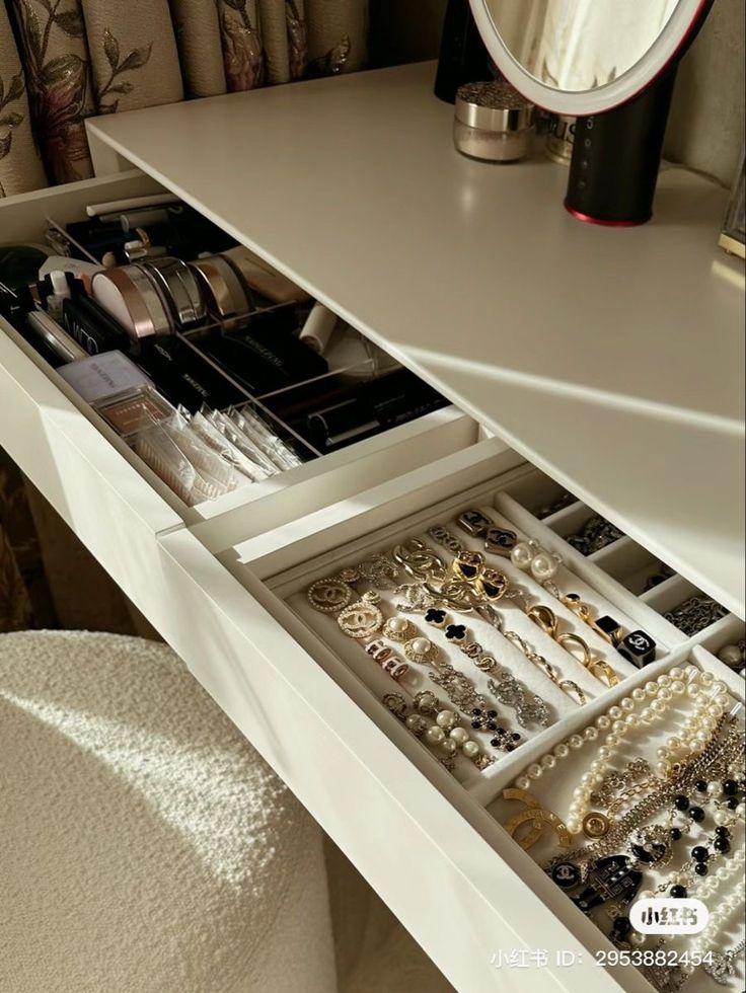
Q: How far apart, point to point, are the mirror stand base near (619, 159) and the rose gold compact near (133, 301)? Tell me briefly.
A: Straight line: 398 mm.
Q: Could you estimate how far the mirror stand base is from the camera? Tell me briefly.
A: About 1076 mm.
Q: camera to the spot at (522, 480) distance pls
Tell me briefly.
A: Maybe 1134 mm.
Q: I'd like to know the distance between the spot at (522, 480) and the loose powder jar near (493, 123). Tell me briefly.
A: approx 282 mm
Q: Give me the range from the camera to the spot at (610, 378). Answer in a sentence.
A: I'd estimate 960 mm.
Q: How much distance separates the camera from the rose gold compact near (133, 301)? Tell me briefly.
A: Roughly 1203 mm.
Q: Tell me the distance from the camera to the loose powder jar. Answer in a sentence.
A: I'd say 1172 mm.
